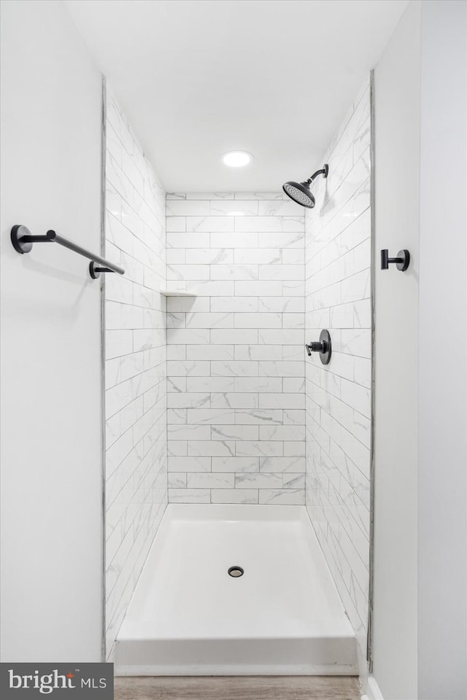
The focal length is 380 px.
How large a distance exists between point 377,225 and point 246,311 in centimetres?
140

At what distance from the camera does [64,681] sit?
1.01m

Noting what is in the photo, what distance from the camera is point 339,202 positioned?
68.9 inches

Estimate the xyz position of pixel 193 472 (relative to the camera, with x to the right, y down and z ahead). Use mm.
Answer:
(-281, 868, 2668)

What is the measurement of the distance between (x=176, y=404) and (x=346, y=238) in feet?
5.30

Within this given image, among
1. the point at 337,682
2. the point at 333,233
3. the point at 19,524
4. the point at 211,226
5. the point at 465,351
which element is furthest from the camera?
the point at 211,226

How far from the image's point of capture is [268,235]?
2.62 metres

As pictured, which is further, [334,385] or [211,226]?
[211,226]

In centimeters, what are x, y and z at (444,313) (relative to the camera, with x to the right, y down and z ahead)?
(57, -10, 102)

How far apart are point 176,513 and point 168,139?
2.31 m

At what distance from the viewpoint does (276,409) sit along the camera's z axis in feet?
8.69

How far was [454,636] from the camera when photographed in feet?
3.36

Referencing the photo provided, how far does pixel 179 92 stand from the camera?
150 cm

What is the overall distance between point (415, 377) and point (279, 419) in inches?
65.9

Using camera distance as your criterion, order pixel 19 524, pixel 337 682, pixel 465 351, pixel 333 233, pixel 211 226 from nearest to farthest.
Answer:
pixel 19 524 < pixel 465 351 < pixel 337 682 < pixel 333 233 < pixel 211 226

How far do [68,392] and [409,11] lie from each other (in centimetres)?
146

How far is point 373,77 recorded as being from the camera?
136cm

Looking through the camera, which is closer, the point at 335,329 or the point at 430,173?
the point at 430,173

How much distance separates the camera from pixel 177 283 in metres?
2.65

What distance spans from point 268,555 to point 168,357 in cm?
140

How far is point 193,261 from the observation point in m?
2.64

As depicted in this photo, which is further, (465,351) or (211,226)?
(211,226)

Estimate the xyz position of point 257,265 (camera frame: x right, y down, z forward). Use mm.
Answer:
(170, -587, 2633)
